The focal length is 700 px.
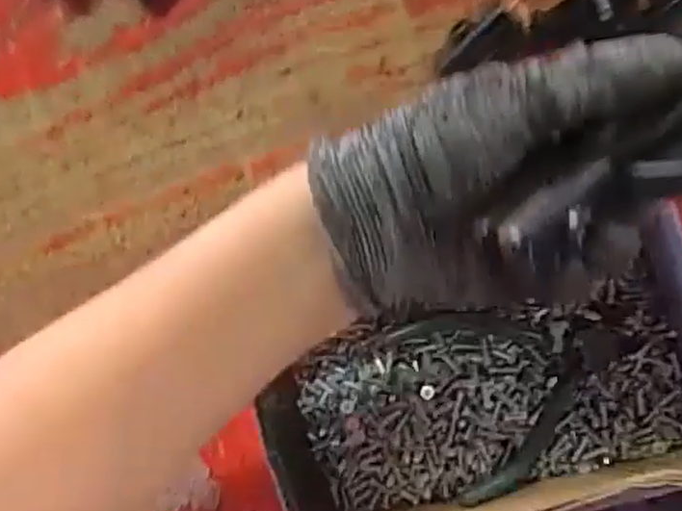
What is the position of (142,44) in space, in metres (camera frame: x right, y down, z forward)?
(-0.106, -0.113, 0.374)

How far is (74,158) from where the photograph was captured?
38.1cm

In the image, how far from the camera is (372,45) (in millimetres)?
356

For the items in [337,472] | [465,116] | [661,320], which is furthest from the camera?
[337,472]

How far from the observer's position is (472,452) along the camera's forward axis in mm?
345

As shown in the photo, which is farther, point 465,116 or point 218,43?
point 218,43

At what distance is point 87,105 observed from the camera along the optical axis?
37.9 cm

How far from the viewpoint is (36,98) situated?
1.262 ft

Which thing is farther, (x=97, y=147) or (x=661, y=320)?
(x=97, y=147)

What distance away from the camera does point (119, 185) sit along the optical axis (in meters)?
0.379

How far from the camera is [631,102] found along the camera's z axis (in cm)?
19.9

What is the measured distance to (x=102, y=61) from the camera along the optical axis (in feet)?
1.241

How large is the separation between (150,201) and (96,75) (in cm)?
7.4

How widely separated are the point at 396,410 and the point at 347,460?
0.123 ft

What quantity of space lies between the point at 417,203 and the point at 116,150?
0.742ft

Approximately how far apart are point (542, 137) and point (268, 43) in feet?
0.658

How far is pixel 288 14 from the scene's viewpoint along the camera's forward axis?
361mm

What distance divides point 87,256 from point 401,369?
0.181 m

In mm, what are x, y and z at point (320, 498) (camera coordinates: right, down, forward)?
(-10, 125, 364)

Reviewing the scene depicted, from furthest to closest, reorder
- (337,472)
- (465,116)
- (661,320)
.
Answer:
(337,472)
(661,320)
(465,116)

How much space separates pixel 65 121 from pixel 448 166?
25.6 centimetres

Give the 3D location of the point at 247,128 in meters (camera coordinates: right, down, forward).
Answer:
(-0.049, -0.068, 0.369)

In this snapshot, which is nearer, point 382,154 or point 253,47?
point 382,154
